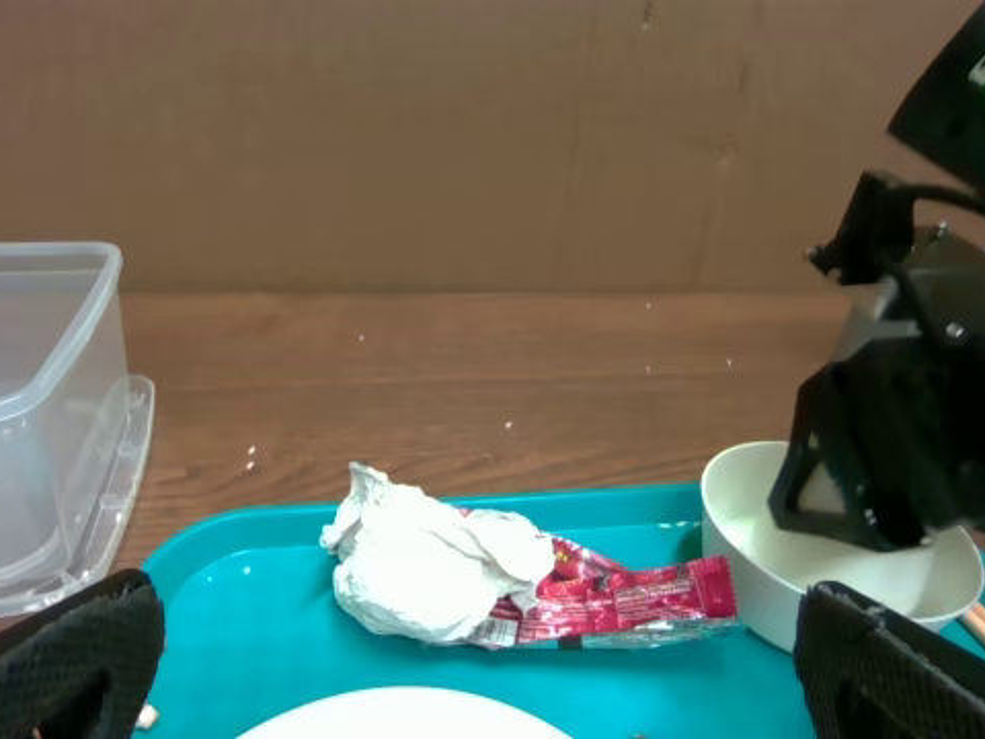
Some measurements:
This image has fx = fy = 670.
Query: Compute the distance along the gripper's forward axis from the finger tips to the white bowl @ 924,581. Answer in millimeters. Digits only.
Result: 153
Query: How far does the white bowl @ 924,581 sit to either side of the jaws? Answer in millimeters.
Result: 197 to the right
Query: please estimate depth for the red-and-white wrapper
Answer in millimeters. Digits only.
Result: 280
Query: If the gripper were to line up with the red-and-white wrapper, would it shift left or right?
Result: right
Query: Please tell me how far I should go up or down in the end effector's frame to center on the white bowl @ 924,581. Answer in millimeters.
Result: 141 down
